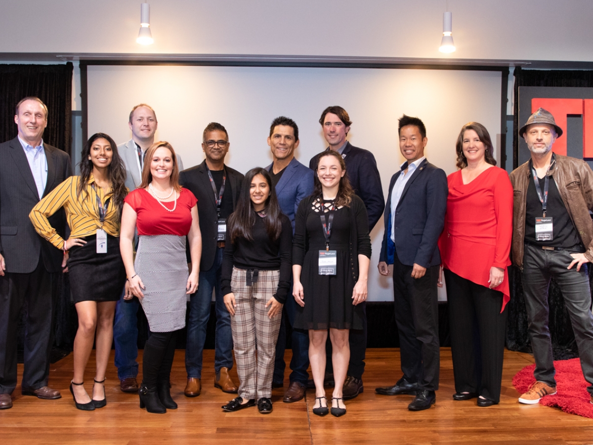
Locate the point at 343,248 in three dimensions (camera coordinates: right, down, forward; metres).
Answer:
(0.29, 0.16, 3.04)

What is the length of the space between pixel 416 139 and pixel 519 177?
0.76m

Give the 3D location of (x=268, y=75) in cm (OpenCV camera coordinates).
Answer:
(-28, -143, 485)

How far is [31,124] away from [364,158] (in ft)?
7.65

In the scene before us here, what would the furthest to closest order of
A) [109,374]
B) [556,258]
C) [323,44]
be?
1. [323,44]
2. [109,374]
3. [556,258]

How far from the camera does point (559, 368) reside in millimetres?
4022

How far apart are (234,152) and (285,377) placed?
85.4 inches

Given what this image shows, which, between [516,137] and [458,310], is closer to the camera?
[458,310]

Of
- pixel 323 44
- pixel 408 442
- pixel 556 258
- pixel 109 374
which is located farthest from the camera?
pixel 323 44

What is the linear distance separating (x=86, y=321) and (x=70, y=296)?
197 centimetres

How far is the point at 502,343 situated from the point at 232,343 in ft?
6.35

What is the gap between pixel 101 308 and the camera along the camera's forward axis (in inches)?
126

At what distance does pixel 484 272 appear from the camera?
315cm

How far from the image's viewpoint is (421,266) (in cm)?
316

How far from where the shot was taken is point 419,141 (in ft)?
11.0

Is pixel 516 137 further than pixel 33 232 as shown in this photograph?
Yes

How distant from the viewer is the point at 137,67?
15.7ft

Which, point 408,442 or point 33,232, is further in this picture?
point 33,232

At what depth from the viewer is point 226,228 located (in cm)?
346

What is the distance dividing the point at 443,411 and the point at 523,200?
4.82 feet

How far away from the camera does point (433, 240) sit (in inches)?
124

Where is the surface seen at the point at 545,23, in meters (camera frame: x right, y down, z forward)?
(2.44, -1.95, 4.88)

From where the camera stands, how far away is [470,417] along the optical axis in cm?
307
